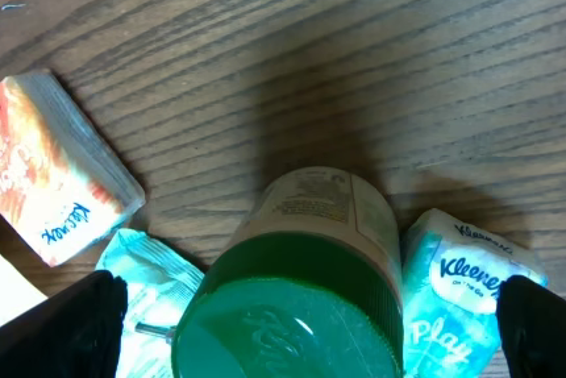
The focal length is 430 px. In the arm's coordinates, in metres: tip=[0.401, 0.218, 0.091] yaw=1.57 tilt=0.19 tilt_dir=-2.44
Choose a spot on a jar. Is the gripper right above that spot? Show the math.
Jar: at (298, 298)
Spot straight below the gripper: (328, 250)
Offset right in the picture: about -0.007 m
Offset up in the picture: about -0.007 m
Picture right, in the arm's axes = (cos(yaw), sin(yaw)) = (cos(1.57), sin(1.57)) = (0.001, 1.000)
Picture up, in the arm's axes = (-sin(yaw), cos(yaw)) = (-1.000, 0.001)
Move = offset right * picture right + offset up * picture up = -0.007 * (0.001, 1.000) + (-0.007) * (-1.000, 0.001) = (0.007, -0.007) m
New position = tip + move = (0.401, 0.218) + (0.007, -0.007) = (0.408, 0.211) m
Distance to move = sqrt(0.007^2 + (-0.007)^2) = 0.010 m
Lined up (within 0.02 m)? 0.010 < 0.02, so yes
